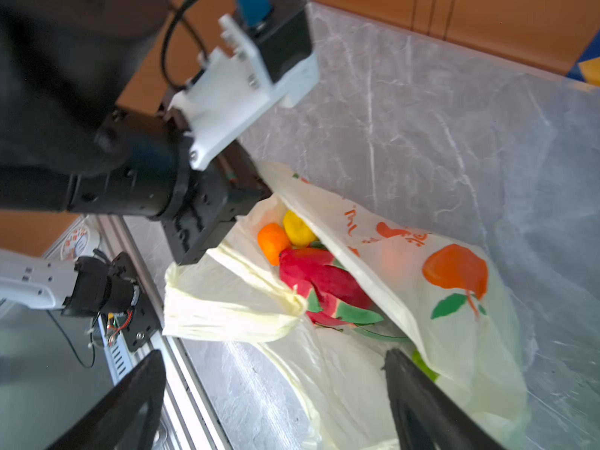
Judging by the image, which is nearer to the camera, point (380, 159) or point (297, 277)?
point (297, 277)

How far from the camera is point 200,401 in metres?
0.392

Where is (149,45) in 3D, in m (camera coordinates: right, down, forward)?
(-0.048, -0.054, 0.075)

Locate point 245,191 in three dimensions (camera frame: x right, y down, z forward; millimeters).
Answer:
(-32, -18, 142)

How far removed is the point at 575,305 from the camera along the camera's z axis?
32.4 centimetres

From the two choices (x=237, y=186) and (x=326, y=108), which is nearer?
(x=237, y=186)

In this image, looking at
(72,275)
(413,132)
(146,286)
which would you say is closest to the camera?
(72,275)

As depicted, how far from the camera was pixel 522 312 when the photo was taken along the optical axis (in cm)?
33.2

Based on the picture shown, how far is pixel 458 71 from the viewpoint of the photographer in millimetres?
468

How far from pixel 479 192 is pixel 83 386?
2.458 ft

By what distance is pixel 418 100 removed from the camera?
1.539 feet

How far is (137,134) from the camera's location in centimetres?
12.0

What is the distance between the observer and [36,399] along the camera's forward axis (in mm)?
468

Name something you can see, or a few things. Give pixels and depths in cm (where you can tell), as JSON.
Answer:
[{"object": "yellow fruit", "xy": [298, 228]}, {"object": "pink-red dragon fruit", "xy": [319, 276], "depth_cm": 30.9}]

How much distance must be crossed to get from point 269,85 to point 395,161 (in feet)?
1.176

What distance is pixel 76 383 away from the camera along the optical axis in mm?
456

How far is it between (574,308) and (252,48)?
42.8 cm

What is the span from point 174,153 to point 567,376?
1.440 feet
